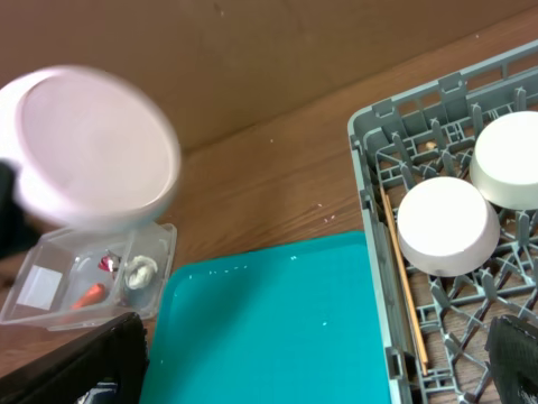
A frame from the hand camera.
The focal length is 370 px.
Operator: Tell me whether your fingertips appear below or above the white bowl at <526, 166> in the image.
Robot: below
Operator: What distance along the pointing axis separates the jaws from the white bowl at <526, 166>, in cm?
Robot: approx. 30.0cm
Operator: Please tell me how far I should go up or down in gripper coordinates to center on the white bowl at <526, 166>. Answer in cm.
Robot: down 5.7cm
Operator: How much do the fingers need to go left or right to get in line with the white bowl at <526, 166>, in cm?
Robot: right 22.3cm
